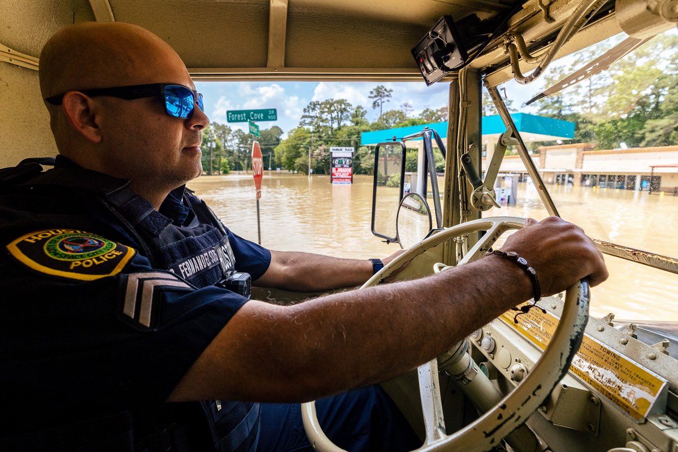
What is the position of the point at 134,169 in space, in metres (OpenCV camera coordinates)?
(-0.62, -0.17, 1.14)

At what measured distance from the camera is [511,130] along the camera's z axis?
176 centimetres

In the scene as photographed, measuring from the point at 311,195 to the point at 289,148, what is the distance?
1.66 meters

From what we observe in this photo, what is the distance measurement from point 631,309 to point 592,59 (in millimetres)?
1281

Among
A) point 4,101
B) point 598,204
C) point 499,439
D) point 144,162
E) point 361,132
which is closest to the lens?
point 499,439

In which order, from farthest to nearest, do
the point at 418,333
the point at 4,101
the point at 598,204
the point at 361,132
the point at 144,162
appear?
the point at 361,132 → the point at 4,101 → the point at 598,204 → the point at 144,162 → the point at 418,333

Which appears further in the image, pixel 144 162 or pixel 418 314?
pixel 144 162

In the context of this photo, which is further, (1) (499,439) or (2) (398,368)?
(2) (398,368)

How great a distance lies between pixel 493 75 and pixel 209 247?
1548 mm

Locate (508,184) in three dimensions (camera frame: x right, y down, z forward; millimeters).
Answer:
(882, -216, 1957)

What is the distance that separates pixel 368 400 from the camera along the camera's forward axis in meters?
1.40

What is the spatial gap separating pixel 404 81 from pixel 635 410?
5.83ft

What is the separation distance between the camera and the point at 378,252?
664 cm

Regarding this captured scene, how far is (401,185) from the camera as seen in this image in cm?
282

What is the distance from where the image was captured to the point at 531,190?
1740 millimetres

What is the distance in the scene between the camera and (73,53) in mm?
1090

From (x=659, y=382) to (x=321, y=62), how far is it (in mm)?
1875

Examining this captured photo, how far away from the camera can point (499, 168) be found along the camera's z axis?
6.11ft

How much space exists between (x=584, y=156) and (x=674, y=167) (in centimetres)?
29

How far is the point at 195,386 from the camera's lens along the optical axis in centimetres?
70

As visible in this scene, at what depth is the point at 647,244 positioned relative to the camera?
1326mm

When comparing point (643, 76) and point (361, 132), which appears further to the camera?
point (361, 132)

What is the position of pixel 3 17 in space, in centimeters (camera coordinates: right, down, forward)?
(-145, -90, 163)
